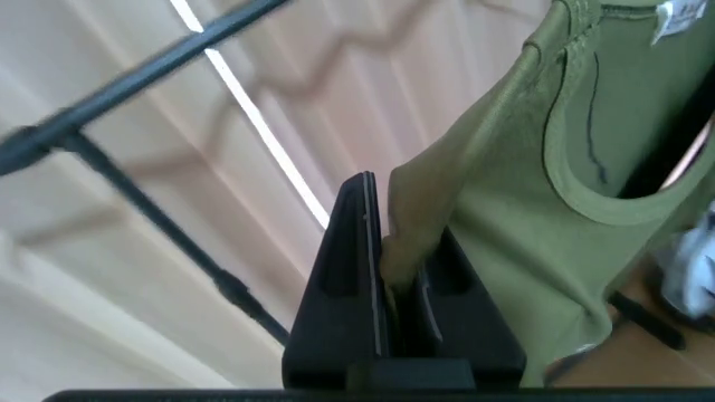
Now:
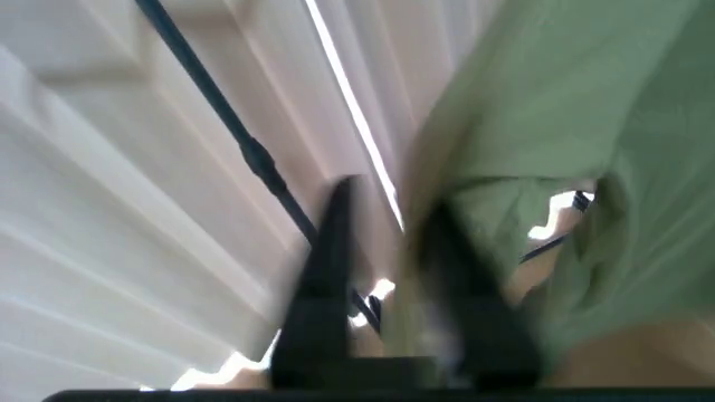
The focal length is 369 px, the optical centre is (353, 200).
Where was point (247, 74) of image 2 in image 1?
[218, 201]
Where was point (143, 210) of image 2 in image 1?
[126, 341]
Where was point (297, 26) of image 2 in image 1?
[259, 156]
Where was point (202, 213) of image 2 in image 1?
[186, 335]
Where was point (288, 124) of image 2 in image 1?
[262, 237]
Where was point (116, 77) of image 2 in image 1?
[94, 225]
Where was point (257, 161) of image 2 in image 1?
[232, 291]
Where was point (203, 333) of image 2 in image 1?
out of view
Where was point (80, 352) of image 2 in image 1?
out of view
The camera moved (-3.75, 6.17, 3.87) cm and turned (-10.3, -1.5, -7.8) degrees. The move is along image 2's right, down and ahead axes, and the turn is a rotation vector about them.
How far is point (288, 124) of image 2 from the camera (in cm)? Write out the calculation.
Match in image 1: (262, 237)
Lens distortion: small
Without the rotation = (262, 237) rotated by (10.3, 1.5, 7.8) degrees = (272, 159)
Shift in y = 159 - 124 = 35 px
Pixels from centre = 159 - 200 = -41 px
Depth = (focal length × move down - pixels from centre × move ahead) / shift = (369 × 6.17 - (-41) × 3.87) / 35 = (2276.73 - (-158.67)) / 35 = 2435.4 / 35 = 69.6 cm
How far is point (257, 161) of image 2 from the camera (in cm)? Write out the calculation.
Match in image 1: (232, 291)
Lens distortion: small
Without the rotation = (232, 291) rotated by (10.3, 1.5, 7.8) degrees = (239, 207)
Shift in y = 207 - 161 = 46 px
Pixels from centre = 207 - 200 = 7 px
Depth = (focal length × move down - pixels from centre × move ahead) / shift = (369 × 6.17 - 7 × 3.87) / 46 = (2276.73 - 27.09) / 46 = 2249.64 / 46 = 48.9 cm
